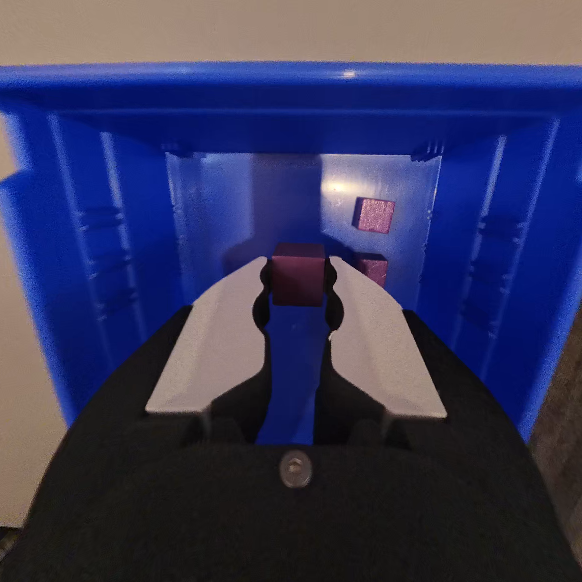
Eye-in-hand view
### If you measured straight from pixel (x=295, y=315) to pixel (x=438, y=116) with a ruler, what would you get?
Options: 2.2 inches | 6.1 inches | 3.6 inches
6.1 inches

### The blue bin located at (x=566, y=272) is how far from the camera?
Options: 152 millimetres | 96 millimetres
96 millimetres

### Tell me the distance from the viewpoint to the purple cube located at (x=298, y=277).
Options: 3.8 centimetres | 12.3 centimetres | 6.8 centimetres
12.3 centimetres

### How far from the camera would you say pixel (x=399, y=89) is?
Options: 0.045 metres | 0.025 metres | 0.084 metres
0.084 metres

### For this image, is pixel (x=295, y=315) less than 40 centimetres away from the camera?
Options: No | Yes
Yes

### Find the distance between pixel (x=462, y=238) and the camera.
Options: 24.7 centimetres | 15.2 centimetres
15.2 centimetres

